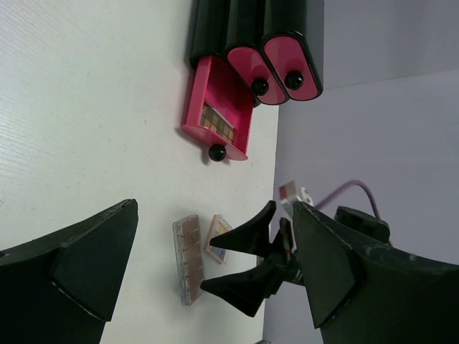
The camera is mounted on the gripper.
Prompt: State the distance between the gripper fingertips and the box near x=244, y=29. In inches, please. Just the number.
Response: 13.3

